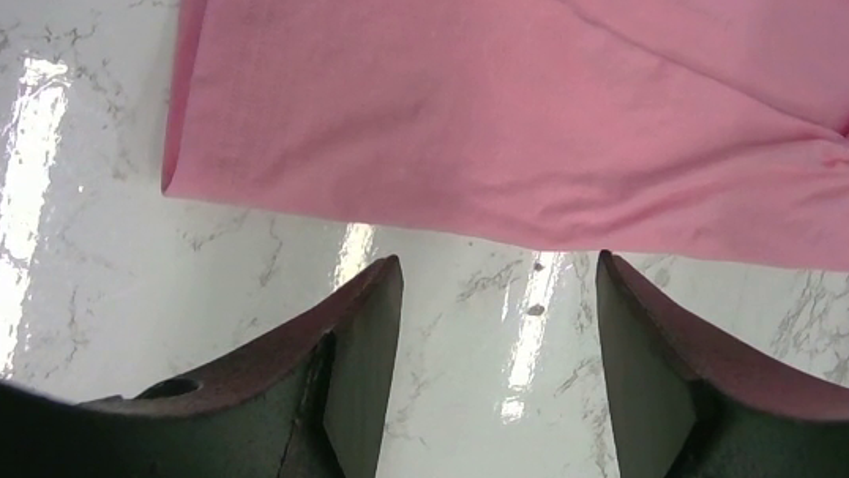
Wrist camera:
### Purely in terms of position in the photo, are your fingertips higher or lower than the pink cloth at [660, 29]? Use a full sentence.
In the photo, the fingertips appear lower than the pink cloth at [660, 29].

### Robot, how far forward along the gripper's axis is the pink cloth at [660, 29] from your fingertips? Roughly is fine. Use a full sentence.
Along where the gripper points, the separation between its tips and the pink cloth is 21 cm.

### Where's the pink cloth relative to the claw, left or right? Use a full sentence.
Aligning the TCP with the pink cloth requires a shift to the right.

